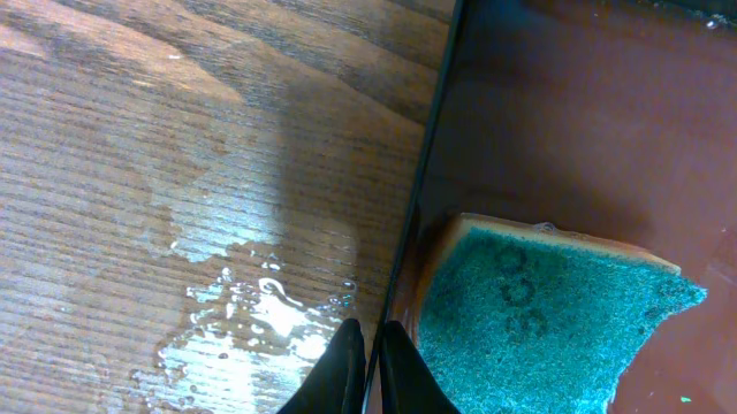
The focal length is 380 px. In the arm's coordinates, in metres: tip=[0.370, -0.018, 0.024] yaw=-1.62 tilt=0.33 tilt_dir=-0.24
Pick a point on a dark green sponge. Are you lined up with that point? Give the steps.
Dark green sponge: pixel (544, 312)
Spot straight below the gripper: (362, 290)
Gap right in the image ≈ 0.045 m
Gap up in the image ≈ 0.006 m, after correcting for the viewing angle (in raw pixels, the point is below the landing spot)
Image right, in the arm's axes = (cos(yaw), sin(yaw)) = (cos(-1.62), sin(-1.62)) = (-0.049, -0.999)
Image up, in the arm's axes = (-sin(yaw), cos(yaw)) = (0.999, -0.049)
Move = gap right · image right + gap up · image up = 0.045 · (-0.049, -0.999) + 0.006 · (0.999, -0.049) = (0.004, -0.045) m
Target = tip + move = (0.370, -0.018) + (0.004, -0.045) = (0.374, -0.063) m
Distance to move = √(0.004² + (-0.045)²) = 0.045 m
Lined up (within 0.02 m)? 0.045 ≥ 0.02, so no
